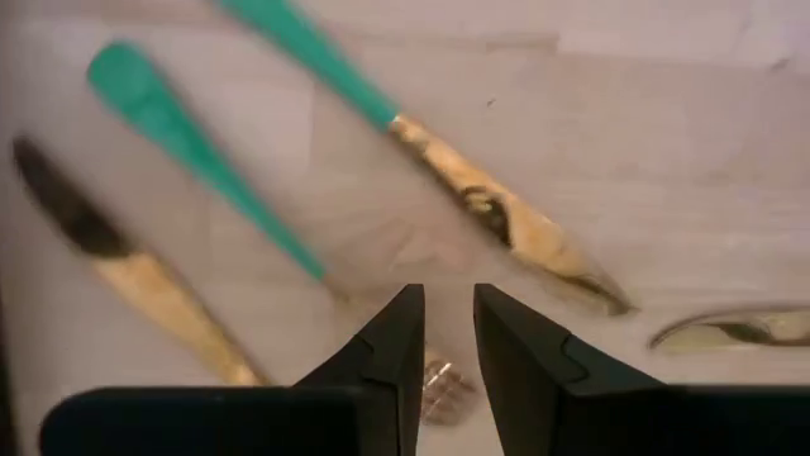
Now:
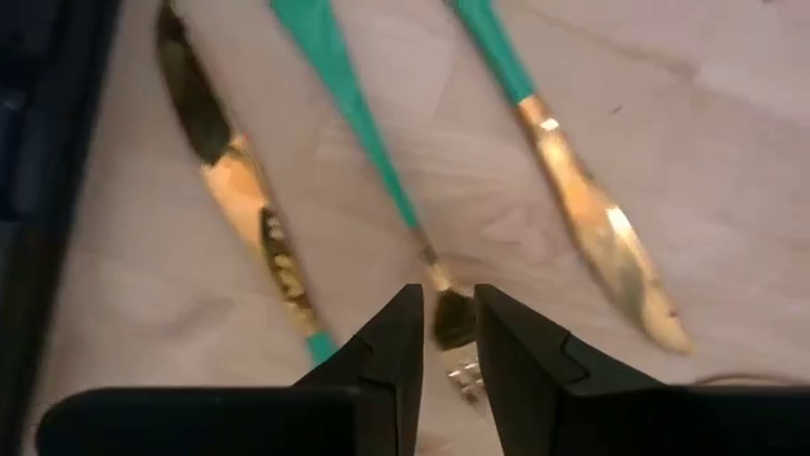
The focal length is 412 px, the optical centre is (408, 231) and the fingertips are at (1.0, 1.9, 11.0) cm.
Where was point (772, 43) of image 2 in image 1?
out of view
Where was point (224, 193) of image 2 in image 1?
[139, 295]
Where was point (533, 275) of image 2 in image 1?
[459, 283]
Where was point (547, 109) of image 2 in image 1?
[420, 123]
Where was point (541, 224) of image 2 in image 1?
[449, 236]
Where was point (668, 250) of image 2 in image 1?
[586, 219]
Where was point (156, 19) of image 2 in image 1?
[11, 152]
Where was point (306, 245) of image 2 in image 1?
[231, 319]
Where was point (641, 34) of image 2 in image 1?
[490, 23]
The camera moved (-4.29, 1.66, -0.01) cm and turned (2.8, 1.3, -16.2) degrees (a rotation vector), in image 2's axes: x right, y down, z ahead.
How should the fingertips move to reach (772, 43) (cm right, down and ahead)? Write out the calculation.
Match in image 1: out of view, so can't triangulate
Estimated depth ≈ 15.9 cm
Right of the camera ≈ 14.3 cm
Down from the camera ≈ -7.4 cm
From the fingertips = (right, down, depth) − fingertips = (14.3, -7.4, 15.9) − (1.0, 1.9, 11.0) = (13.3, -9.3, 4.9) cm
Between the fingers? no
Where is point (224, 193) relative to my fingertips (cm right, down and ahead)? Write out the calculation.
Match in image 1: (139, 295)
Lens distortion: small
With the camera's turn undone = (139, 295) rotated by (-2.8, -1.3, 16.2) degrees = (114, 236)
Shift in x = 114 − 224 = -110 px
Pixels from centre = 114 − 408 = -294 px
Depth = (focal length × move right − pixels from centre × move ahead) / shift = (412 × (-4.29) − (-294) × (-0.01)) / (-110) = (-1767.48 − 2.94) / (-110) = -1770.42 / (-110) = 16.1 cm
Right of the camera = (x − centre x) × depth / focal length = (224 − 408) × 16.1 / 412 = -7.2 cm
Down from the camera = (y − centre y) × depth / focal length = (193 − 231) × 16.1 / 412 = -1.5 cm
From the fingertips = (right, down, depth) − fingertips = (-7.2, -1.5, 16.1) − (1.0, 1.9, 11.0) = (-8.2, -3.4, 5.1) cm
Between the fingers? no
